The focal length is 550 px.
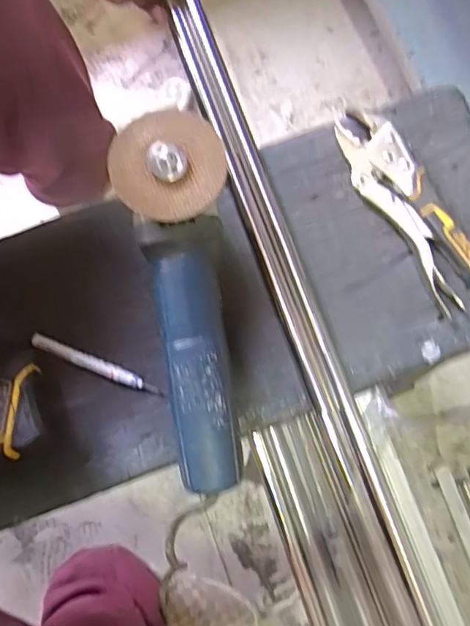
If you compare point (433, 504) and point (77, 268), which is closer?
point (77, 268)

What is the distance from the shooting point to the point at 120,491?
0.833 m

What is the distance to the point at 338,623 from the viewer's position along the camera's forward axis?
788 mm

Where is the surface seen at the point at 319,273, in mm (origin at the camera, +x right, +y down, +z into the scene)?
(77, -36, 499)

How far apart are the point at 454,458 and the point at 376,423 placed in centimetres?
13.2

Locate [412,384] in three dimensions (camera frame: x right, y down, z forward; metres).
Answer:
(0.274, 0.110, 0.852)

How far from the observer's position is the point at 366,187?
49.6 cm

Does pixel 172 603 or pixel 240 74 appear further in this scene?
pixel 240 74

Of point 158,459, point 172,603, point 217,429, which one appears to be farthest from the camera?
point 172,603

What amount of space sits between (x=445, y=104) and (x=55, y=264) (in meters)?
0.396

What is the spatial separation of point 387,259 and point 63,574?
22.68 inches

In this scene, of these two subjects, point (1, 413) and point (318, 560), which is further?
point (318, 560)

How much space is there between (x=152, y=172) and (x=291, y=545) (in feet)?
2.171

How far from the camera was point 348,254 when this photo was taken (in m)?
0.501

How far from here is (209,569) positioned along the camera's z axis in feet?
2.760

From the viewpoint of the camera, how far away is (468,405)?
2.824ft

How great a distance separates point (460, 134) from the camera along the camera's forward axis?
0.513 meters

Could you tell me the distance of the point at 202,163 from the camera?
42.1cm

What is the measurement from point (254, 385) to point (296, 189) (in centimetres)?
18.7

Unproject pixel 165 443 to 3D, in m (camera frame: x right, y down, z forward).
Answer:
(-0.059, 0.111, 0.474)

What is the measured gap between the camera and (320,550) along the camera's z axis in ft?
2.722

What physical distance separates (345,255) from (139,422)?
236 mm

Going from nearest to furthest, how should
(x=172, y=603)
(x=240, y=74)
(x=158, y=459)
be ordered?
(x=158, y=459) < (x=172, y=603) < (x=240, y=74)
